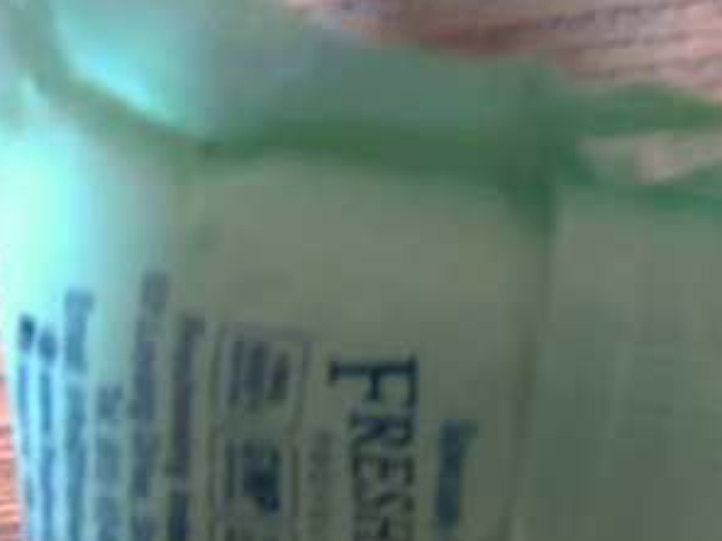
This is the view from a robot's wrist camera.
Q: What is the depth value of the spot at pixel (679, 6), in cm? Format: JSON
A: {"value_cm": 12.7}
Q: Could you estimate how far the spot at pixel (286, 15) is from the camera, in cm? Format: JSON
A: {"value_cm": 13.5}
Q: Need depth of the spot at pixel (511, 37) from the camera. Give it in cm. Format: JSON
A: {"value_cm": 13.3}
Q: does the spot at pixel (691, 47) sit further than 5.6 centimeters away from the lens
Format: JSON
A: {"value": true}
Q: How far off is the spot at pixel (586, 62) from whoever took this picture, in cm? Format: JSON
A: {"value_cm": 13.2}
